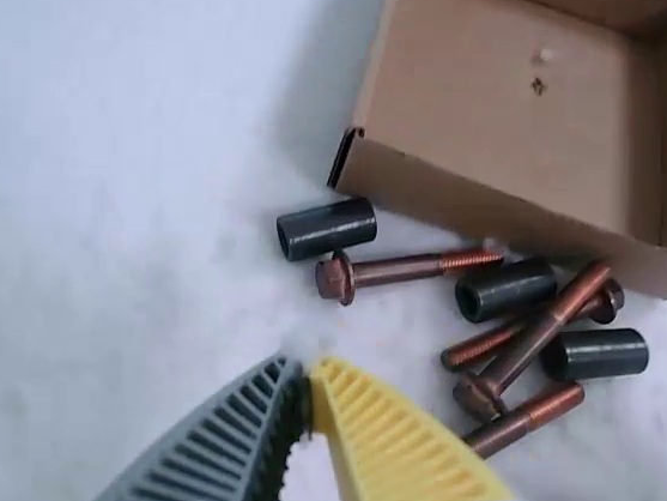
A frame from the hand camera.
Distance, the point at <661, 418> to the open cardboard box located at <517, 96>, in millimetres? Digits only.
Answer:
149
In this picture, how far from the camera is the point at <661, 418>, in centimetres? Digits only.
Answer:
20.1
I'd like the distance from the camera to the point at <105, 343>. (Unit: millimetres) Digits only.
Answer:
185
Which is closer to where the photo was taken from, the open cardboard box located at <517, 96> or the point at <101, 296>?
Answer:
point at <101, 296>
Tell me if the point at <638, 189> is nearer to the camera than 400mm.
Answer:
Yes.
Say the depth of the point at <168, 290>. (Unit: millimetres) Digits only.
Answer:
195
